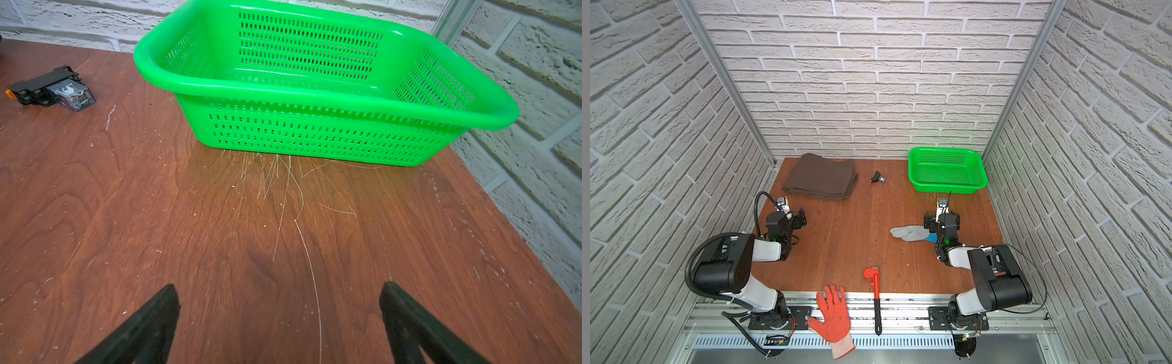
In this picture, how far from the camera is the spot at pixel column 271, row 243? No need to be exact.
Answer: ~7 inches.
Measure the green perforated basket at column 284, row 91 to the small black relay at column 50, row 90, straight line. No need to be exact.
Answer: ~12 inches.
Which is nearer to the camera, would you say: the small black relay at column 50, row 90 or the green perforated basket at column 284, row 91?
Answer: The green perforated basket.
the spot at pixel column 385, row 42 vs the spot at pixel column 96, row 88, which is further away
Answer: The spot at pixel column 385, row 42.
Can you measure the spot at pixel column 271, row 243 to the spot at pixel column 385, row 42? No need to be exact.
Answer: ~14 inches.
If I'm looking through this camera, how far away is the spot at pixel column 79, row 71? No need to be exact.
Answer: ~13 inches.
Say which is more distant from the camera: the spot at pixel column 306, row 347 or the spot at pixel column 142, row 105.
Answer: The spot at pixel column 142, row 105.
